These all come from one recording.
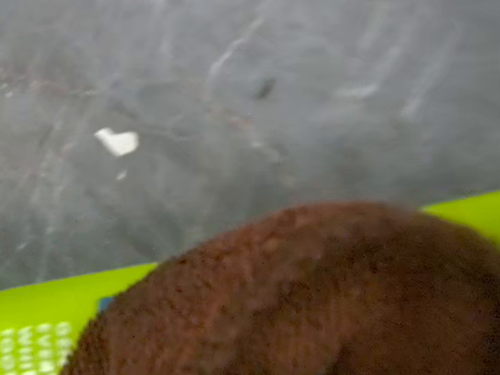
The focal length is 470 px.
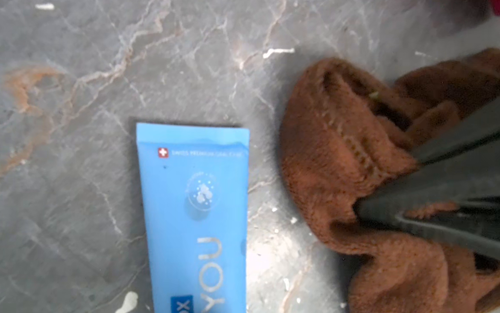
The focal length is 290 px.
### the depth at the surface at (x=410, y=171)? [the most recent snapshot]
12.3 cm

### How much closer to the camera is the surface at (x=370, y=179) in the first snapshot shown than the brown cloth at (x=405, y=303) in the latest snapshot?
2.8 cm

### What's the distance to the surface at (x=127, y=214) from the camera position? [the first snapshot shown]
11.1 cm

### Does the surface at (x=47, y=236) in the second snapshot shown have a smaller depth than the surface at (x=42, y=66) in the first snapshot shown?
Yes

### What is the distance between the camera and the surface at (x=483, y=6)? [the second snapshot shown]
19.4 cm

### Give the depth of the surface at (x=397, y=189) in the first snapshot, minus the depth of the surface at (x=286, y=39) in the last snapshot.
-3.6 cm

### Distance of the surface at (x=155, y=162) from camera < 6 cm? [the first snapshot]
No

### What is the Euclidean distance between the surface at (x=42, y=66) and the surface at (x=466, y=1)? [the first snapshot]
9.6 cm

